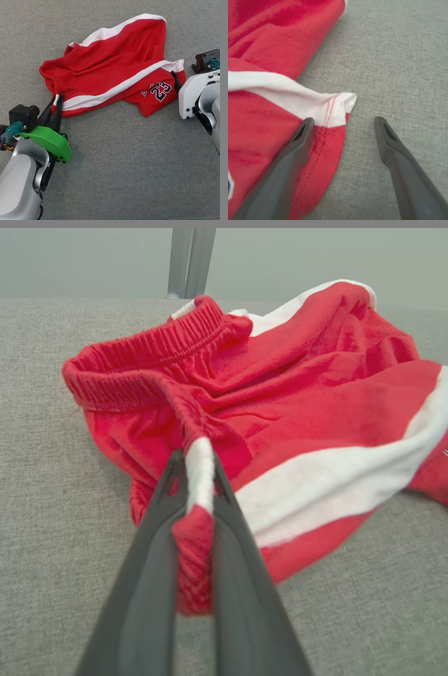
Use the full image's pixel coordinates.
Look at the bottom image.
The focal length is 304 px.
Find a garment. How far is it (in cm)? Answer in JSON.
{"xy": [315, 383], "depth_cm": 18.4}
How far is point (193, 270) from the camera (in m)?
0.564
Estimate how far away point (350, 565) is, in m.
0.134
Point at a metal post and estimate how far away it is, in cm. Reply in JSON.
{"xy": [195, 261], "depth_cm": 55.1}
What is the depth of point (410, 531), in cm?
15.0
